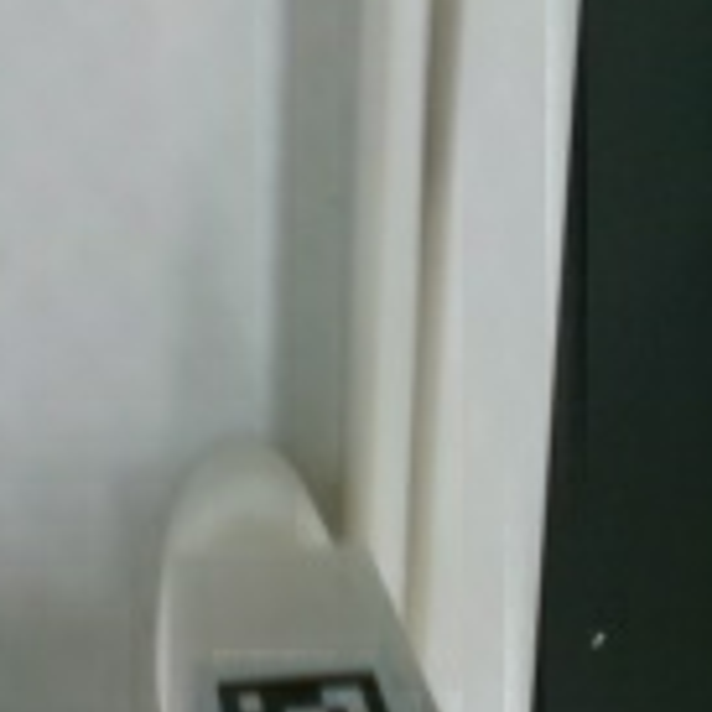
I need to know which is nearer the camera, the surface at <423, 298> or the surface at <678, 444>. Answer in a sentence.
The surface at <423, 298> sits closer.

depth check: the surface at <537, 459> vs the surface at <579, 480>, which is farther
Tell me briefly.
the surface at <579, 480>

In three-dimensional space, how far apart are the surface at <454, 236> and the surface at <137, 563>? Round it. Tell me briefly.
Close to 7 centimetres.

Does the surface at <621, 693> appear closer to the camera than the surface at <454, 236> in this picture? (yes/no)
no

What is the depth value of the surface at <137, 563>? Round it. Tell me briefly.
Estimated at 16 centimetres.

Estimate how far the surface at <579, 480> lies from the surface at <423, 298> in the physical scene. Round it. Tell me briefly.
Roughly 6 centimetres in a straight line.

